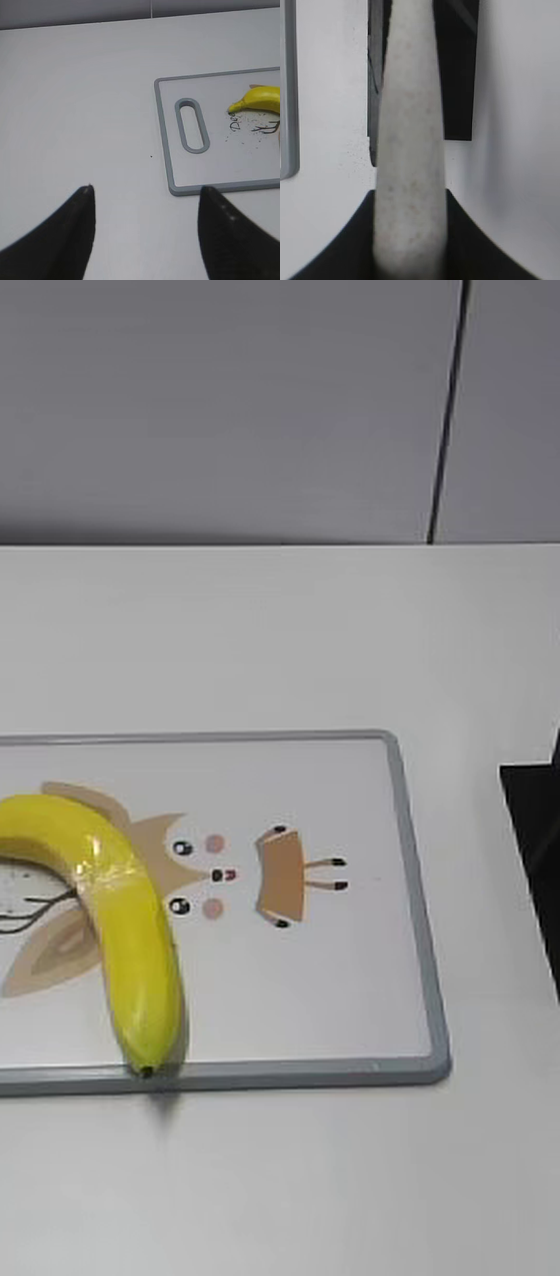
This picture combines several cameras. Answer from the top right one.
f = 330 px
[request] Check which is nearer my gripper tips — the knife handle at pixel (x=408, y=170) or the stand at pixel (x=459, y=75).
[reply] knife handle
